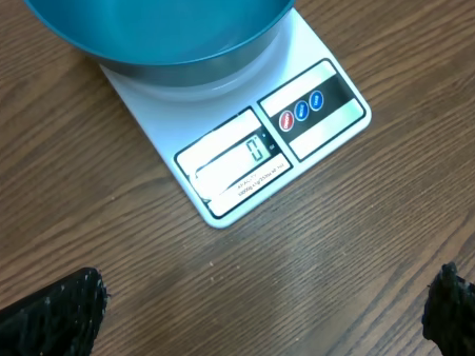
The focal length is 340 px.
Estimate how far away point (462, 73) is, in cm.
29.8
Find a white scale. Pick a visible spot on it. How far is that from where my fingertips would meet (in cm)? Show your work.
Where the fingertips would meet: at (268, 288), depth ~ 9.5 cm
White scale: at (241, 130), depth ~ 24.9 cm
Forward = object depth - fingertip depth = 24.9 - 9.5 = 15.4 cm
Right of the fingertips ~ -2.1 cm
Down from the fingertips ~ -6.1 cm
Total distance = sqrt(forward**2 + right**2 + down**2) = sqrt(15.4**2 + (-2.1)**2 + (-6.1)**2) = 16.7 cm
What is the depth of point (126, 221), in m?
0.249
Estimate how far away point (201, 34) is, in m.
0.244
